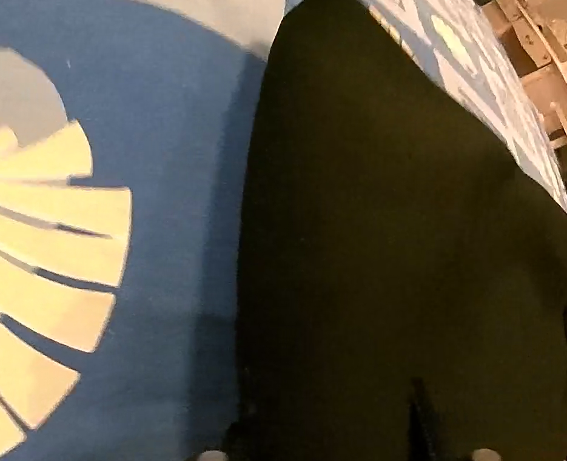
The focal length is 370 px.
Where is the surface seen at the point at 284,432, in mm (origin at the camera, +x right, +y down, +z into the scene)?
(-1, 57, 94)

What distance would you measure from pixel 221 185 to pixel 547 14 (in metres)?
3.664

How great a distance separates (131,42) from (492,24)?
3.172 meters

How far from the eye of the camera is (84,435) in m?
0.079

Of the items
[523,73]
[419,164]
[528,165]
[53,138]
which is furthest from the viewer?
[523,73]

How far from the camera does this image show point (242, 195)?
5.65 inches

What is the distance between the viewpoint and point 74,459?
74 mm

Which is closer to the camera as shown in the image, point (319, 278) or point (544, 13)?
point (319, 278)

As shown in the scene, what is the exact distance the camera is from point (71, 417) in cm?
7.9

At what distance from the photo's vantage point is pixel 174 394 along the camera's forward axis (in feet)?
0.325

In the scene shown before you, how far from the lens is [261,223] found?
0.127 m

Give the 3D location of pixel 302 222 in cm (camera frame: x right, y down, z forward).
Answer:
(0.6, -0.3, 12.4)

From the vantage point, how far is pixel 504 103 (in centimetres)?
62.2

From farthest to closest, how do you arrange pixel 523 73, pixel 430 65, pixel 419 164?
1. pixel 523 73
2. pixel 430 65
3. pixel 419 164

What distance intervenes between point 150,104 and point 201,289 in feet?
0.244

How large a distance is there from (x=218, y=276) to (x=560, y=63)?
9.355 feet

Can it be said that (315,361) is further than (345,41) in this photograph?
No

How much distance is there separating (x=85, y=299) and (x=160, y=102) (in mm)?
81

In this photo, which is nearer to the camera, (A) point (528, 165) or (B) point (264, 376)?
(B) point (264, 376)

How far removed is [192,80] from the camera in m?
0.150

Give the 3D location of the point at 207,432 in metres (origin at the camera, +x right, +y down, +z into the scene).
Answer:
(-0.025, 0.060, 0.100)

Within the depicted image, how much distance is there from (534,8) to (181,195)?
12.131 feet

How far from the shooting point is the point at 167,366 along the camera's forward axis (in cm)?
10.2
